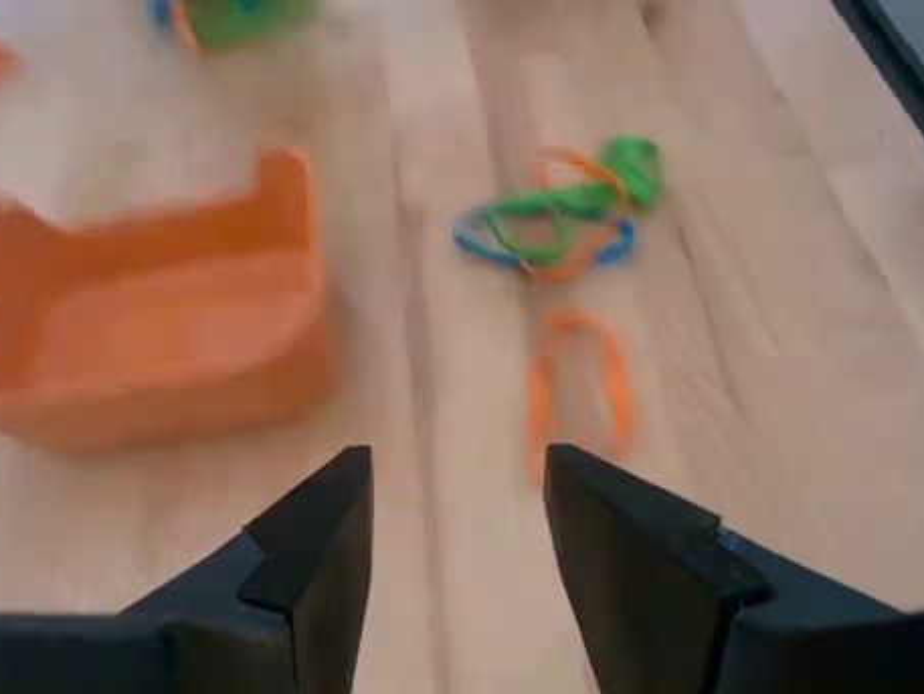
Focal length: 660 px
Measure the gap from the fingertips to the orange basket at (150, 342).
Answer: 219 millimeters
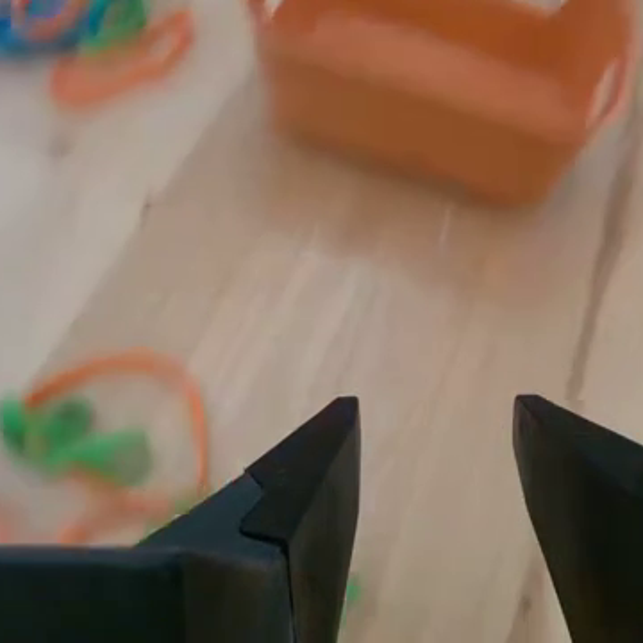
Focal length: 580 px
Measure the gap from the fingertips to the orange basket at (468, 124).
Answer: 147 millimeters
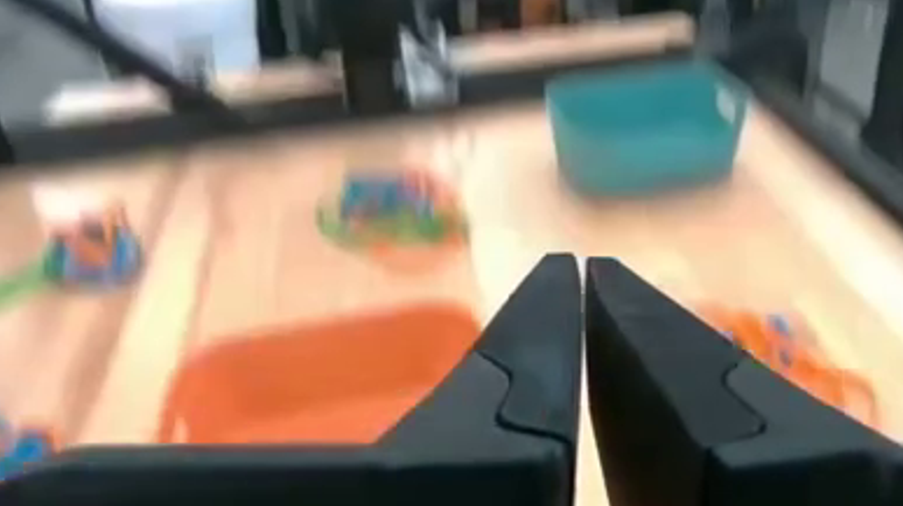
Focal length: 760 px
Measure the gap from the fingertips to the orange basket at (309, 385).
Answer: 335 millimeters
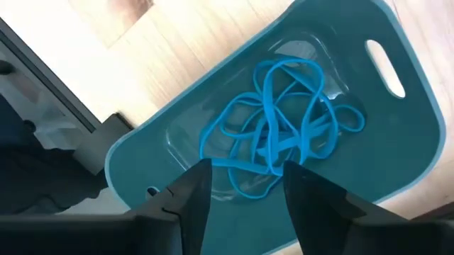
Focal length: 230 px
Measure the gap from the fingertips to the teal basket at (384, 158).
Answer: 77 millimeters
